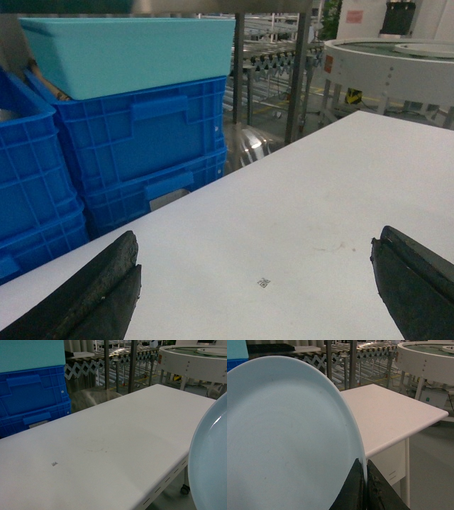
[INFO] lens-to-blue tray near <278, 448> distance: 136 millimeters
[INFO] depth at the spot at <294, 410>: 136 millimeters
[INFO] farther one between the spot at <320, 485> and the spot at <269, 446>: the spot at <269, 446>
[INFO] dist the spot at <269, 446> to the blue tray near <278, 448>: 9 millimeters
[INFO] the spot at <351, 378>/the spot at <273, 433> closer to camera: the spot at <273, 433>
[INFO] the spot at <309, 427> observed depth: 128 millimeters
